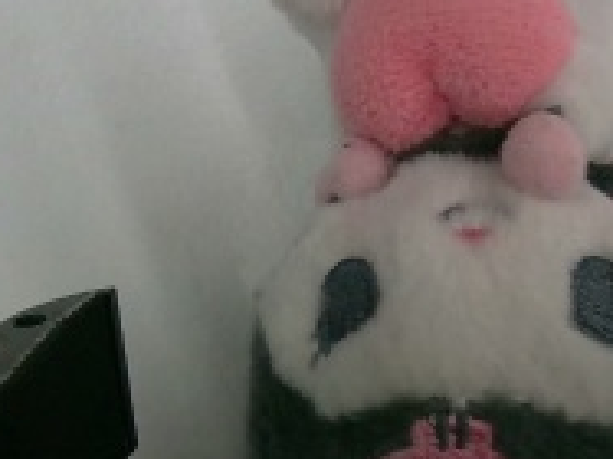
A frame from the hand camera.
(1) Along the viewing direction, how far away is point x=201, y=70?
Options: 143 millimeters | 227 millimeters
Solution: 143 millimeters
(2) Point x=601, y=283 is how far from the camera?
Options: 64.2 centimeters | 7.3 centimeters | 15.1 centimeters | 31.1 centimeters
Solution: 7.3 centimeters
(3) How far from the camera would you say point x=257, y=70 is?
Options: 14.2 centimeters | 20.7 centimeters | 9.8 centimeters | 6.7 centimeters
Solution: 14.2 centimeters
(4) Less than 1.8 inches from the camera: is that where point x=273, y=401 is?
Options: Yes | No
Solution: No
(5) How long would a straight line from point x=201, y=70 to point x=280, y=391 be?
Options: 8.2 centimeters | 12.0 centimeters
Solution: 8.2 centimeters
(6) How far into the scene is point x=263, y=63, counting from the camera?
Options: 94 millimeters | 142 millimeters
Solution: 142 millimeters
